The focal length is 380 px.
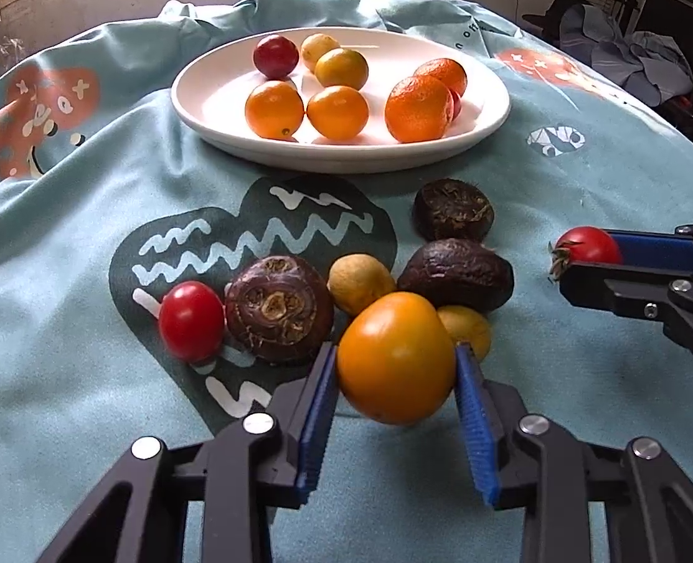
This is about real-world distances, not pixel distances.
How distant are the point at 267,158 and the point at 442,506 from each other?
179 millimetres

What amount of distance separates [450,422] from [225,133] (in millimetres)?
171

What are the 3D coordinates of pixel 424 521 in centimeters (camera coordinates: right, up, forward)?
(2.3, -8.2, 10.9)

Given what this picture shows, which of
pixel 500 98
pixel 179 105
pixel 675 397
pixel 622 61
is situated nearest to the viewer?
pixel 675 397

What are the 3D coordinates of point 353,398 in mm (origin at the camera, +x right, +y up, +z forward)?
(2, -35, 111)

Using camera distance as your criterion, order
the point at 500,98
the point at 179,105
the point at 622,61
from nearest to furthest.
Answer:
the point at 179,105
the point at 500,98
the point at 622,61

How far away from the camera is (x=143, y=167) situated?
223 millimetres

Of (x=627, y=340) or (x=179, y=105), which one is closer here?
(x=627, y=340)

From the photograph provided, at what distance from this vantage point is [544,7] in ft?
3.230

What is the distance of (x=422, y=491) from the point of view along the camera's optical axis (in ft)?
0.382

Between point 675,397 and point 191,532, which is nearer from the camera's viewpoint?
point 191,532

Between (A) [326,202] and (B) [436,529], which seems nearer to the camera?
(B) [436,529]

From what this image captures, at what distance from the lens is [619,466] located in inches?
2.37

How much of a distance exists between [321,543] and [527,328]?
0.123 m

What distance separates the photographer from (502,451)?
0.072 meters

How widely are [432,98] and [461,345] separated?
0.505 feet

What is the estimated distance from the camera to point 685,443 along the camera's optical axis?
111 mm

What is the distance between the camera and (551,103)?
27.8cm

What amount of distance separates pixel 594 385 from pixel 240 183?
0.197m

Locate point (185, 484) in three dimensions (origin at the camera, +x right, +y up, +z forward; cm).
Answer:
(-3.6, -4.4, 7.0)

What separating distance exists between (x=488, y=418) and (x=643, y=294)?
74 mm

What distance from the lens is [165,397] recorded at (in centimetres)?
13.5

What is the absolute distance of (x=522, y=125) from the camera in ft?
0.879
